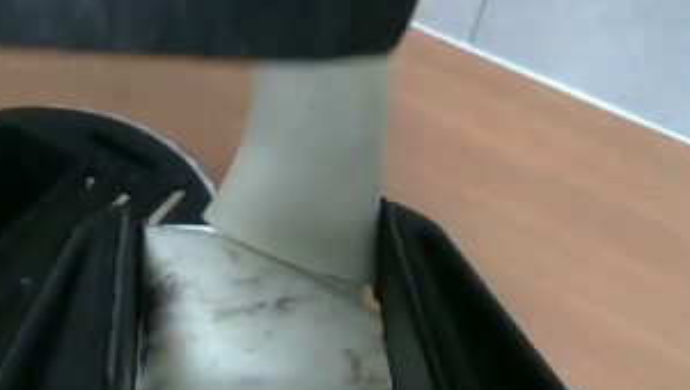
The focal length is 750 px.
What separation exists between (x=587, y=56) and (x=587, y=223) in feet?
0.42

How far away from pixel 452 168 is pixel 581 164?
0.10 meters

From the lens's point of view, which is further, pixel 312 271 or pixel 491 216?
pixel 491 216

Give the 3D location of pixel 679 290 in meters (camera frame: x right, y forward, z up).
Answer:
(0.225, 0.564, -0.067)

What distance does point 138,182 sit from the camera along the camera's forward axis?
0.27 meters

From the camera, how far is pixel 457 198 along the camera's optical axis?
1.926ft

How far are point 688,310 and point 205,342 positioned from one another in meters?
0.51

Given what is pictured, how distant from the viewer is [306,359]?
11.1 cm

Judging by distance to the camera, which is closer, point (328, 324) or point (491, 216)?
point (328, 324)

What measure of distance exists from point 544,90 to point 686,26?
111mm

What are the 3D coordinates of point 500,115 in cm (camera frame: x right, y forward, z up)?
(12.2, 65.1, 6.3)

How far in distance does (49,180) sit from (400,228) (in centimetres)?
19.5

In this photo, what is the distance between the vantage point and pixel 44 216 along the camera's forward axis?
0.26m

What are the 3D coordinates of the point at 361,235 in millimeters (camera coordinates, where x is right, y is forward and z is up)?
(2, 118, -6)

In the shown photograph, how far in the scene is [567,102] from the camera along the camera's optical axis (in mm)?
645

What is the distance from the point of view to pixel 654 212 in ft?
1.99

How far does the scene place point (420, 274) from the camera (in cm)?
10.7

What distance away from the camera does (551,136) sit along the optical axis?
63.7cm

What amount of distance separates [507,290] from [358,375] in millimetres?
439

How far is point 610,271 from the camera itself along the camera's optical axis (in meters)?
0.57
